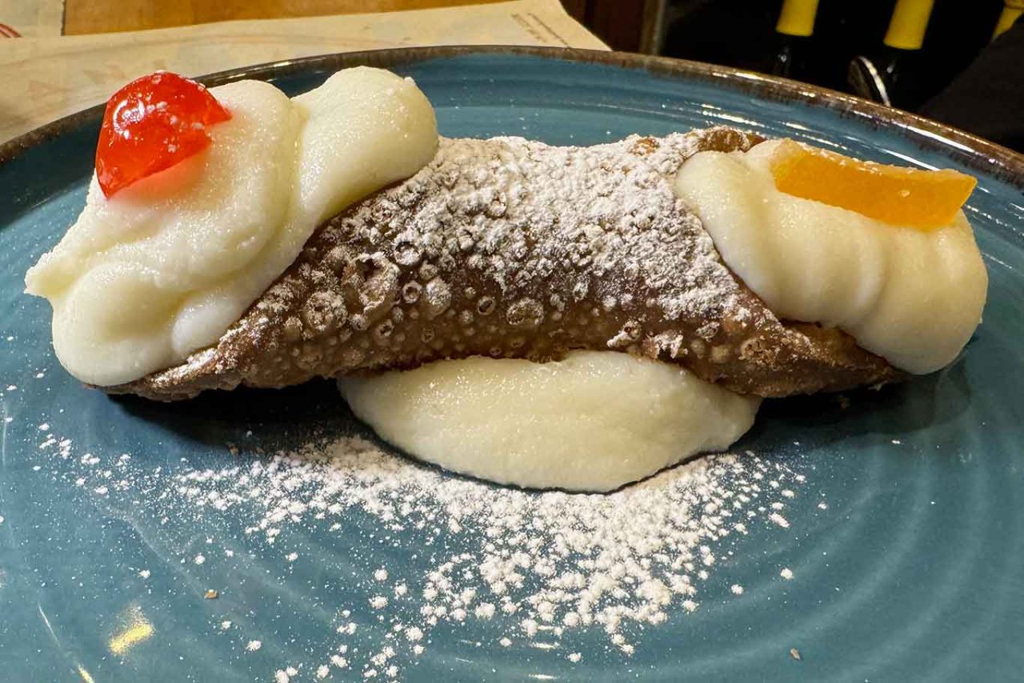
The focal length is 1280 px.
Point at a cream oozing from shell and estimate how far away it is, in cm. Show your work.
Position in the image: (551, 419)
Opposite edges: (354, 412), (750, 422)
Size in pixels = √((750 − 354)² + (422 − 412)²) = 396 px
True size ≈ 6.5 cm
Depth = focal length × true size / size in pixels = 1280 × 6.5 / 396 = 21.0 cm
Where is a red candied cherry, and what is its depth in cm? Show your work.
Position in the image: (154, 128)
Opposite edges: (96, 170), (206, 90)
Size in pixels = √((206 − 96)² + (170 − 90)²) = 136 px
True size ≈ 2.1 cm
Depth = focal length × true size / size in pixels = 1280 × 2.1 / 136 = 19.8 cm
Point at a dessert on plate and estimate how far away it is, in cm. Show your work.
Position in the image: (499, 276)
Opposite edges: (54, 247), (979, 305)
Size in pixels = √((979 − 54)² + (305 − 247)²) = 927 px
True size ≈ 15.0 cm
Depth = focal length × true size / size in pixels = 1280 × 15.0 / 927 = 20.7 cm
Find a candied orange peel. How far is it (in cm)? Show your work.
Position in the image: (870, 186)
Opposite edges: (772, 165), (962, 204)
Size in pixels = √((962 − 772)² + (204 − 165)²) = 194 px
True size ≈ 3.2 cm
Depth = focal length × true size / size in pixels = 1280 × 3.2 / 194 = 21.1 cm
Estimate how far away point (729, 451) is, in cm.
21.5
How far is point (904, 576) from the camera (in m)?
0.192
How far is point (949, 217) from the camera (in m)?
0.213
